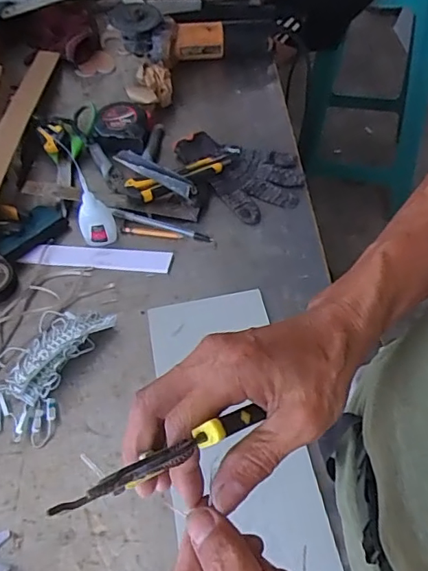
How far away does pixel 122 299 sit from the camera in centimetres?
63.9

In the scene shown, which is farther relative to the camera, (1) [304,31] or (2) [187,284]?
(1) [304,31]

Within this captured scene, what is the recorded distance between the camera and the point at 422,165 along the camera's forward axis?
5.936 feet

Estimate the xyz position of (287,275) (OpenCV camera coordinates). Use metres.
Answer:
(0.091, -0.012, 0.650)

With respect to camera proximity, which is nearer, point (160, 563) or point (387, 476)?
point (387, 476)

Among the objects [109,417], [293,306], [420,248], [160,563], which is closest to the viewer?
[420,248]

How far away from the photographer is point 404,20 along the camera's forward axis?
1.989 metres

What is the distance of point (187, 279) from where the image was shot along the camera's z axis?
2.126 ft

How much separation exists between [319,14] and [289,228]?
2.343 ft

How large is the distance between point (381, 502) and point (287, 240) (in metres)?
0.416

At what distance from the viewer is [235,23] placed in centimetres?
89.2

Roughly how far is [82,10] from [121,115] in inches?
14.88

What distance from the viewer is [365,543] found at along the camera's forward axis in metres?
0.331

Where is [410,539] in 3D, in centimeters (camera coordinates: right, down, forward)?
(10.4, 13.5, 28.1)

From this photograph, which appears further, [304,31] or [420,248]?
[304,31]

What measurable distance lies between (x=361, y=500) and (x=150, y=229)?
0.454 m

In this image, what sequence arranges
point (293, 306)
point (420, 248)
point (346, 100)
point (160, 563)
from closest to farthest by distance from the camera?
1. point (420, 248)
2. point (160, 563)
3. point (293, 306)
4. point (346, 100)

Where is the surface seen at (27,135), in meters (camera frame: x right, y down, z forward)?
(-0.286, -0.231, 0.790)

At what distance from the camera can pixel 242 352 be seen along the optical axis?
268mm

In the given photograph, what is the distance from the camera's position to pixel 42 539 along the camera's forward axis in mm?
482

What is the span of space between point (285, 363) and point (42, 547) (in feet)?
1.147

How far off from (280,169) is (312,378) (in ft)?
1.719

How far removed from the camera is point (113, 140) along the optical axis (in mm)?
785
